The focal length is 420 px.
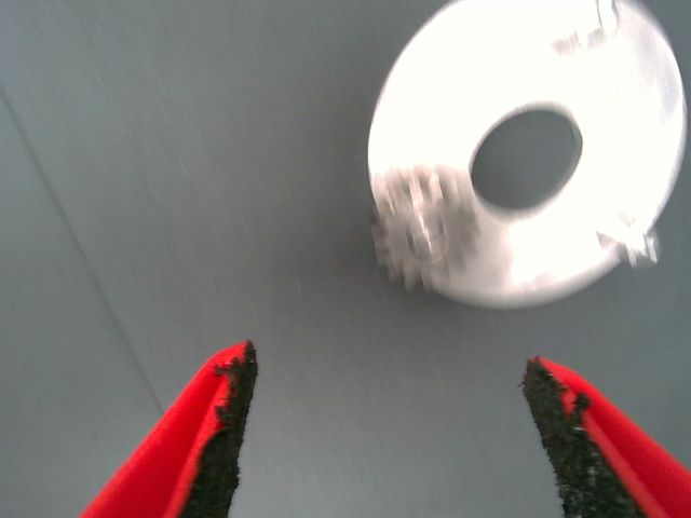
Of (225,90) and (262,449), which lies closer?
(225,90)

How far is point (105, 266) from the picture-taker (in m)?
0.193

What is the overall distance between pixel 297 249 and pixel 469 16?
117 millimetres

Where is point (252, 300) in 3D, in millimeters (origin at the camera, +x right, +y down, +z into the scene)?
(-49, 18, 204)

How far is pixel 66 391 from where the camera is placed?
221mm

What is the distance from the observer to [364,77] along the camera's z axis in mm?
166

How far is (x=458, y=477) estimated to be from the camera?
0.262 m

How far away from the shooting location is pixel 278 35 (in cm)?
16.0

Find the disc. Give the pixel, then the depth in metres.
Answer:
(432, 107), 0.168 metres

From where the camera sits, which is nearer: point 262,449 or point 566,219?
point 566,219

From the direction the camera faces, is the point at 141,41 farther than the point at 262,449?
No

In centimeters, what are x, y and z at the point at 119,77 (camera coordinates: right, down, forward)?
(-9.2, -7.3, 16.3)

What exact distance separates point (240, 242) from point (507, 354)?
0.150 meters

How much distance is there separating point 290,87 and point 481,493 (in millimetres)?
265

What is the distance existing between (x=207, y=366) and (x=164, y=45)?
136mm

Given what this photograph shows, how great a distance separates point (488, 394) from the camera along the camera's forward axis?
0.235 m

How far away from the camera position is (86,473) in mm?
246

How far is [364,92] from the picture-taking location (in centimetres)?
16.8
